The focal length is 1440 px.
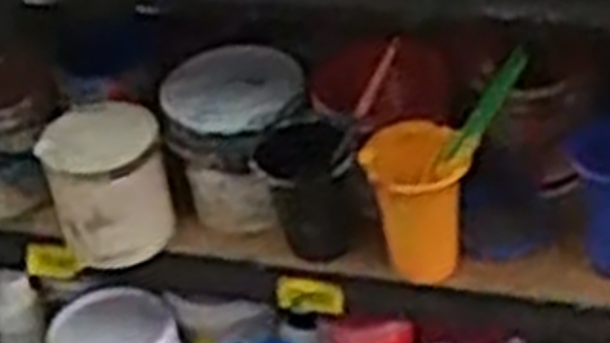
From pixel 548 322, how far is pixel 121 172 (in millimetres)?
353

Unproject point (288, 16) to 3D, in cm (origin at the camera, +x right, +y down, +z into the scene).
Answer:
(-1.2, -11.1, 103.0)

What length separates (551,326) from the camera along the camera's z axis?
3.657ft

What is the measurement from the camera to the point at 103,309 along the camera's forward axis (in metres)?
1.382

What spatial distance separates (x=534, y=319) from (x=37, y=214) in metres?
0.446

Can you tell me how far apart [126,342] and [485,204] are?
1.312 ft

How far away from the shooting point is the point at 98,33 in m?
1.120

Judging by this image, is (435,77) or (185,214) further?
(185,214)

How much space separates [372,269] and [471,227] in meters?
0.099

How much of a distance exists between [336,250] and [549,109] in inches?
8.05

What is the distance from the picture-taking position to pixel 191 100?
1148 mm

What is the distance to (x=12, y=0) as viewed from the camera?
44.08 inches

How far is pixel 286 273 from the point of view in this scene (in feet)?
3.847

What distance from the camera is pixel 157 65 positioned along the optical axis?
1134 mm

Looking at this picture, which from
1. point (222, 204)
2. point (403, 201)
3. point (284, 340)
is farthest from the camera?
point (284, 340)

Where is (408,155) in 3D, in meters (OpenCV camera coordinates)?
(0.078, -0.012, 1.089)

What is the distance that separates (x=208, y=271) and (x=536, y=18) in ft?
1.431

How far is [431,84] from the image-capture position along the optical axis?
1.091 meters

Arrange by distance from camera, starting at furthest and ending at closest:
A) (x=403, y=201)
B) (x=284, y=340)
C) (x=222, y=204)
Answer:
(x=284, y=340) → (x=222, y=204) → (x=403, y=201)

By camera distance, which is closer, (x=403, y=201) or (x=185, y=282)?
(x=403, y=201)

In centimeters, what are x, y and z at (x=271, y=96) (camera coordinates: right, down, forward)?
(-2.7, -6.0, 114.6)

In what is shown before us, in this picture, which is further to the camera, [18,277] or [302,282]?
[18,277]

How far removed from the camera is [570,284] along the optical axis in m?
1.109
